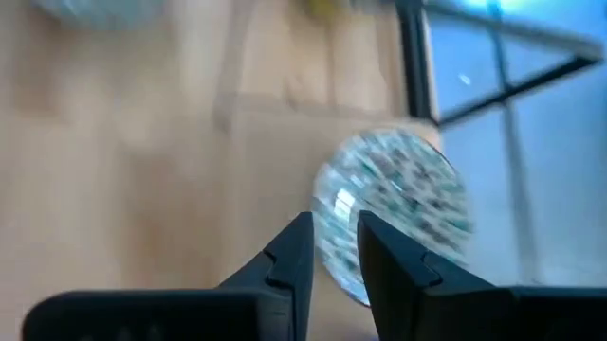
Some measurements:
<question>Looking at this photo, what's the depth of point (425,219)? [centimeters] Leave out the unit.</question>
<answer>24.0</answer>
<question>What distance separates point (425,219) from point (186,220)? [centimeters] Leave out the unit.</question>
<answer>19.4</answer>
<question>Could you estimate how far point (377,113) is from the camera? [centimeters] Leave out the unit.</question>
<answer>33.8</answer>
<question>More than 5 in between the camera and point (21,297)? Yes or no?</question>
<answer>Yes</answer>
